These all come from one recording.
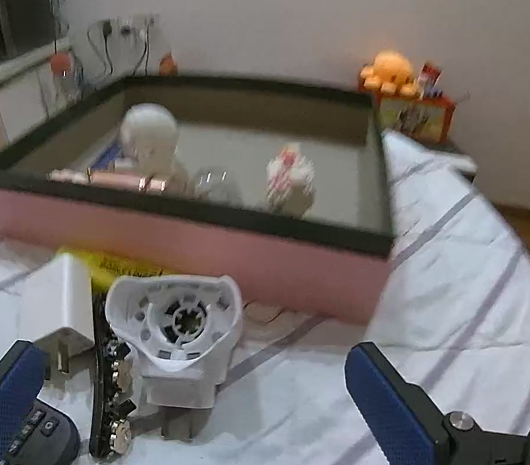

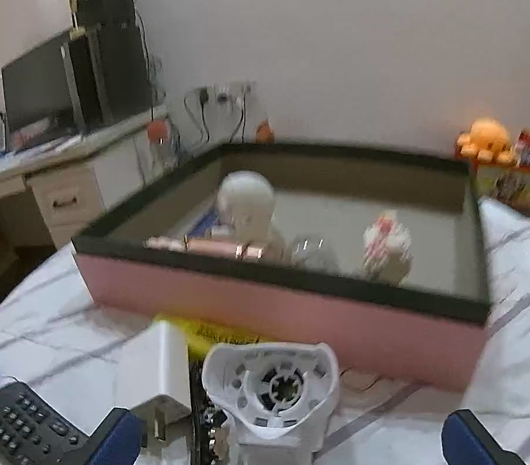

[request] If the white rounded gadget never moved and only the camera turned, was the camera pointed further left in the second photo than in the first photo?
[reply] yes
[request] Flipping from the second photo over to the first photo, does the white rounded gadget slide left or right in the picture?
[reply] left
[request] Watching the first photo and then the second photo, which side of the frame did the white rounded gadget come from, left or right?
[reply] left
